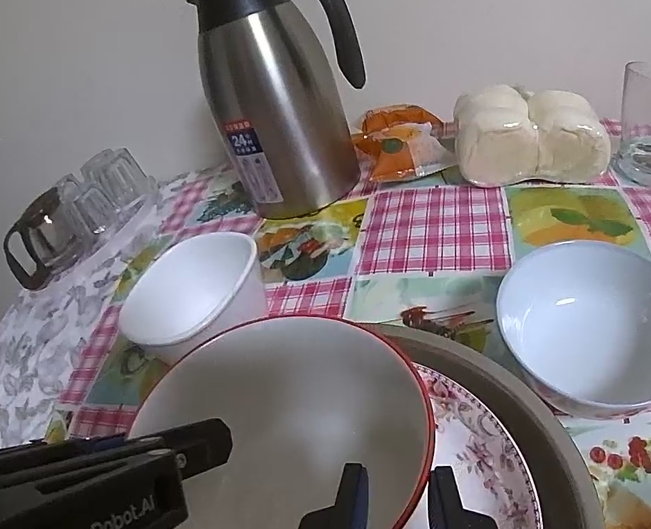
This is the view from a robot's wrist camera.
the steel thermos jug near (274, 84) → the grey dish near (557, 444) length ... 36 cm.
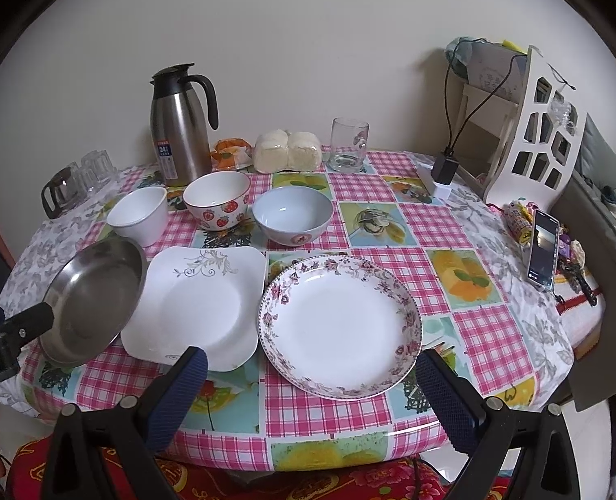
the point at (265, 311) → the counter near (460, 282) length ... 29 cm.
